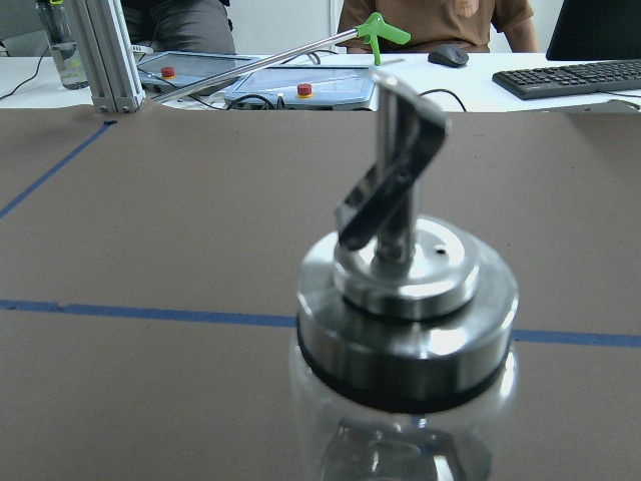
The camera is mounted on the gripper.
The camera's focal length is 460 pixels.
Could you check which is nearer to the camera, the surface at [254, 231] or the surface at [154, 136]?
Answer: The surface at [254, 231] is closest.
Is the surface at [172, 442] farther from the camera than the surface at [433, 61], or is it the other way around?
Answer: I think the surface at [433, 61].
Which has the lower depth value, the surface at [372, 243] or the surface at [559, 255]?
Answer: The surface at [372, 243] is closest.
